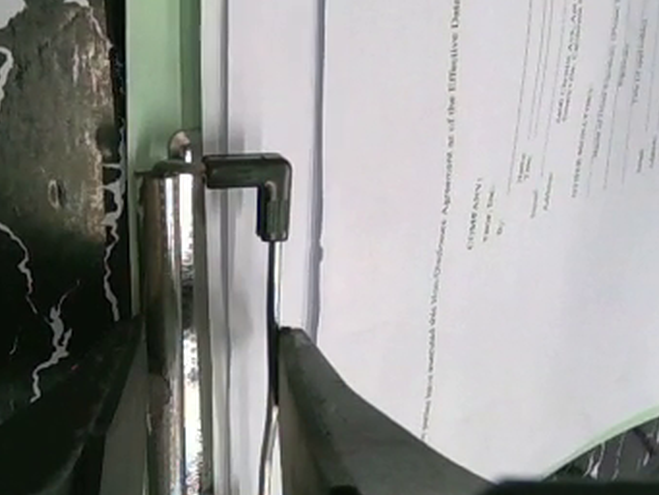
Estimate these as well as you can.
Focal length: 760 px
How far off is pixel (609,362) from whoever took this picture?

31.0 cm

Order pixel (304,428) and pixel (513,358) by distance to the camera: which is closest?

Pixel (304,428)

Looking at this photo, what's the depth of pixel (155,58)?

13.4 cm

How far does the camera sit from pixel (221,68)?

14.4 cm

